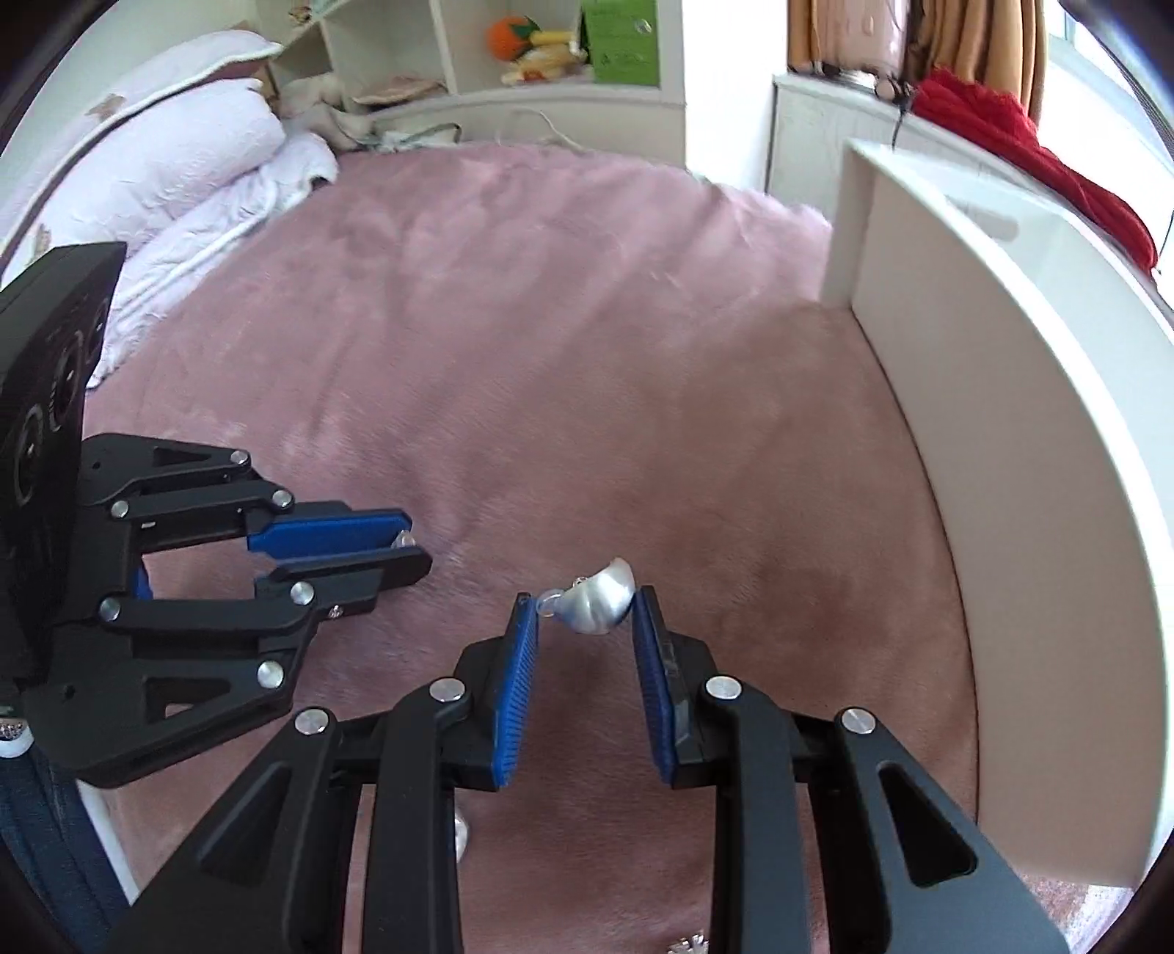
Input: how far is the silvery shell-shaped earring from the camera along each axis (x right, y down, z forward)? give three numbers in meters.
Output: [0.003, 0.027, 0.116]
